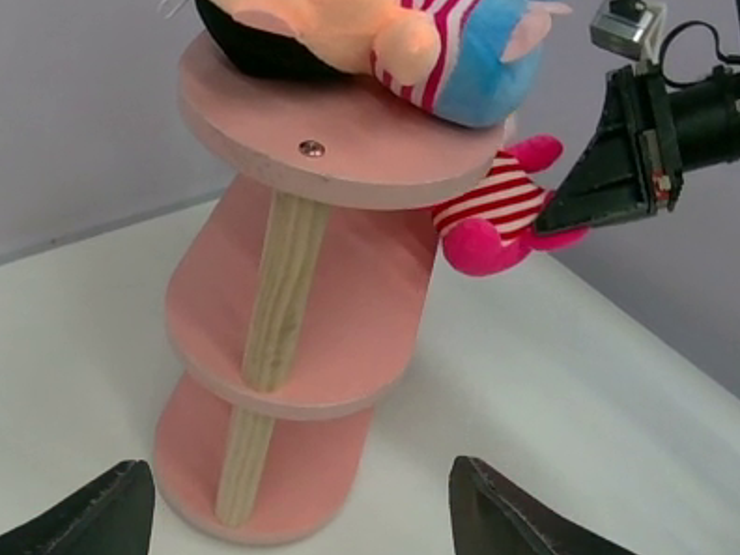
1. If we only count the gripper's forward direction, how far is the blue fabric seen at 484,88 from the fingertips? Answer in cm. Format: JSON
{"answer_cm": 26}
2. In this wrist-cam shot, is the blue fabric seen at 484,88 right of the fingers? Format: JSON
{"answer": true}
